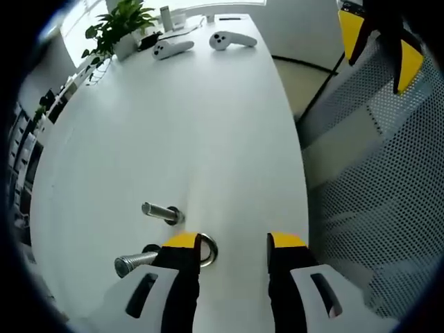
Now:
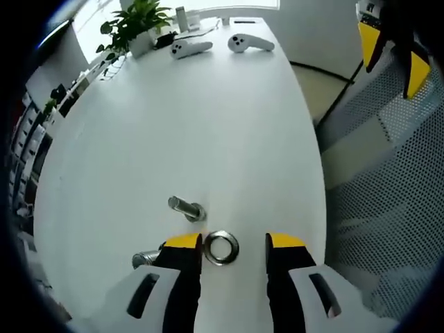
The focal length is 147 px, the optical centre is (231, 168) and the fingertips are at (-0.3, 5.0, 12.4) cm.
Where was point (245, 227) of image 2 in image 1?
[224, 228]
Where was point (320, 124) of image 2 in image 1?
[301, 119]
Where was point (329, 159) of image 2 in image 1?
[311, 154]
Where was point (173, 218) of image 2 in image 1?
[153, 221]
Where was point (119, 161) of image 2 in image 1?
[105, 167]
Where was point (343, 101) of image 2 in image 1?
[324, 94]
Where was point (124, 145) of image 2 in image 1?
[110, 150]
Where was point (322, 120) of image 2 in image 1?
[303, 115]
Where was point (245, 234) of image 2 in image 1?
[228, 235]
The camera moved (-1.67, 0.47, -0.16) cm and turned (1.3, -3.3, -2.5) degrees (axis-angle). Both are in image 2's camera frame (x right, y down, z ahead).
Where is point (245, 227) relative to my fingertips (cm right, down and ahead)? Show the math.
In image 1: (224, 228)
Lens distortion: too large to triangulate
Estimated depth ≈ 14.1 cm
Right of the camera ≈ 1.4 cm
Down from the camera ≈ 5.9 cm
From the fingertips = (right, down, depth) - fingertips = (1.4, 5.9, 14.1) - (-0.3, 5.0, 12.4) = (1.7, 0.9, 1.7) cm
Between the fingers? no
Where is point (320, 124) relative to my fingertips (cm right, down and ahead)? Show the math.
In image 1: (301, 119)
Lens distortion: too large to triangulate
Estimated depth ≈ 18.1 cm
Right of the camera ≈ 13.3 cm
Down from the camera ≈ -6.5 cm
From the fingertips = (right, down, depth) - fingertips = (13.3, -6.5, 18.1) - (-0.3, 5.0, 12.4) = (13.6, -11.5, 5.7) cm
Between the fingers? no
